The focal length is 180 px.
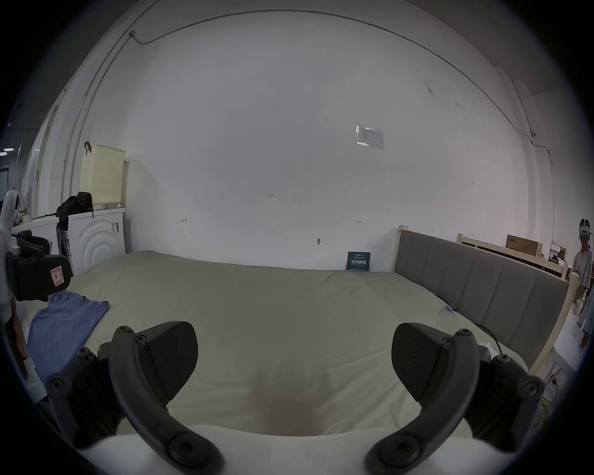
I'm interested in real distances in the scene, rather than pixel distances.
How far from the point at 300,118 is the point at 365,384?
1387mm

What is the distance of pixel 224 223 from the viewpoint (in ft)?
3.674

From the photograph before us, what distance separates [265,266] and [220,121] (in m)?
1.080

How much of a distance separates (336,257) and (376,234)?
13.58 inches

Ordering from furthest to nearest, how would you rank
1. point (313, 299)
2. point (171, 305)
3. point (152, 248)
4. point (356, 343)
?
1. point (152, 248)
2. point (313, 299)
3. point (171, 305)
4. point (356, 343)

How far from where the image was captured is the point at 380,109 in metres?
1.033

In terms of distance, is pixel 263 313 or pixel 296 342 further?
pixel 263 313

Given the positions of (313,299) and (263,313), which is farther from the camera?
(313,299)

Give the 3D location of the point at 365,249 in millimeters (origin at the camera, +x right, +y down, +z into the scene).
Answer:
(489, 80, 1201)

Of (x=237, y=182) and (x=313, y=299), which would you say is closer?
(x=313, y=299)

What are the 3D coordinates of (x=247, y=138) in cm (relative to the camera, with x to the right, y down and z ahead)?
(-33.5, -66.9, 103.5)

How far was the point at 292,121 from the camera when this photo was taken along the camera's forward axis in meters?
1.032

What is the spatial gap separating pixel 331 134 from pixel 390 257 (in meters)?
0.998

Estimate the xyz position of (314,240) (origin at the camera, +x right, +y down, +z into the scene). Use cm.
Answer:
(11.5, 1.5, 117.3)

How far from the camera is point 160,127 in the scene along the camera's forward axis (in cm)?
95.0

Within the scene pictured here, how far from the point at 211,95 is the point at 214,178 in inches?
27.33

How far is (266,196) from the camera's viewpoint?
1109 millimetres

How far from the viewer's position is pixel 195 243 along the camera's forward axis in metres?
1.127

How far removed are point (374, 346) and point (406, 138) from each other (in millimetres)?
1442

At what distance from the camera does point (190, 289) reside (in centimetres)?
67.6

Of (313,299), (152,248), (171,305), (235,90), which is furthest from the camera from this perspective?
(152,248)

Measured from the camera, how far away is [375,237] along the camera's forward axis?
1192 mm

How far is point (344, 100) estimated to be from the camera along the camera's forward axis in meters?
1.014
